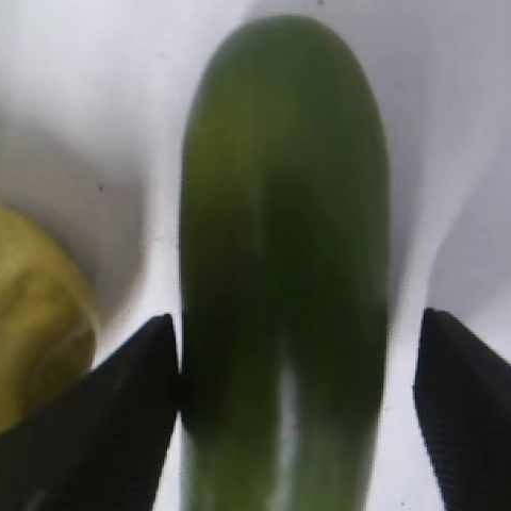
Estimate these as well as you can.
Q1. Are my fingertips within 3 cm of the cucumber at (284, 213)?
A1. no

